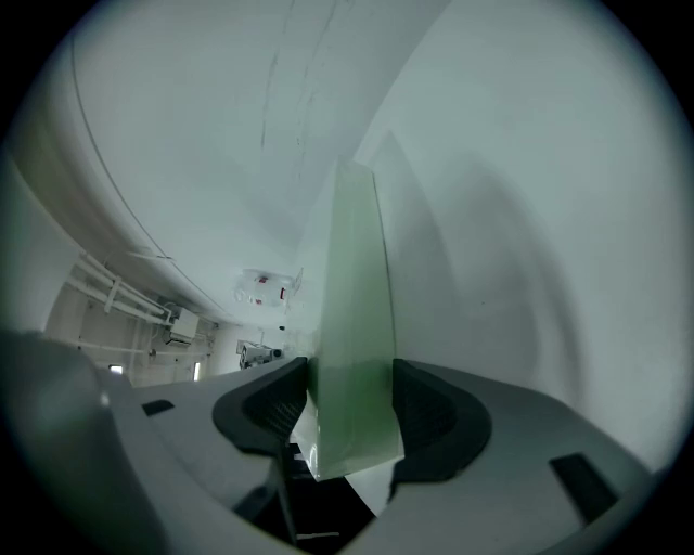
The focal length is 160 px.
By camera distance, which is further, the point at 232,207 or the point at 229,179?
the point at 232,207

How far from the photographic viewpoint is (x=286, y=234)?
0.93 metres

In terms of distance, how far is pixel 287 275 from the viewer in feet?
4.71

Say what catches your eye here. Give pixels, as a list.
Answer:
- slab (354,325)

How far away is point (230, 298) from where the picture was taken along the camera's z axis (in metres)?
2.05

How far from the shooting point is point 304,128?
0.43 m

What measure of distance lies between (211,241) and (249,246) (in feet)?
0.96

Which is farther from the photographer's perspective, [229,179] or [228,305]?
[228,305]

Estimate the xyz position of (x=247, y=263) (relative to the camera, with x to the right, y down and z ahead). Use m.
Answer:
(-0.833, -0.107, 1.236)

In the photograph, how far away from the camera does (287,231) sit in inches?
35.73

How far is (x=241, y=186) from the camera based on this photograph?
0.61 m

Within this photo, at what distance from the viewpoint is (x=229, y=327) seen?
15.155 ft

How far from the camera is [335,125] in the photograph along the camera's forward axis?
42.2cm

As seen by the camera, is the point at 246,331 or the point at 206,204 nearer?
the point at 206,204

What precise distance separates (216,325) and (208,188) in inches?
225.05

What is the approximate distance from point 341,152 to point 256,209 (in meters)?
0.51

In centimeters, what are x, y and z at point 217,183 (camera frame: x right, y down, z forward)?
(-60.0, -42.9, 57.4)

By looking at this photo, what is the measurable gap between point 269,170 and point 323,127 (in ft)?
0.92
